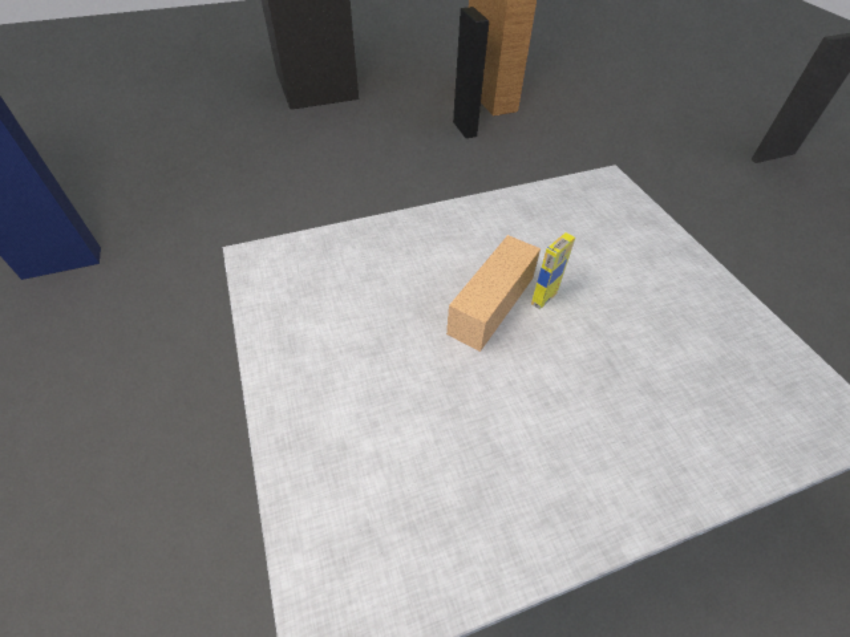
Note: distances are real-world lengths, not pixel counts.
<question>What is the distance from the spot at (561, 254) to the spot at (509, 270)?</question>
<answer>About 0.077 m</answer>
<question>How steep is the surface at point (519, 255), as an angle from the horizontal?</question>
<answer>About 0°</answer>
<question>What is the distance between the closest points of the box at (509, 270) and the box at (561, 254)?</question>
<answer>About 0.021 m</answer>
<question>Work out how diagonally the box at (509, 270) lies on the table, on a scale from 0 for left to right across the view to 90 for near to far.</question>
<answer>About 57°</answer>
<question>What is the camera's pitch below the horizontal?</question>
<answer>About 50°</answer>
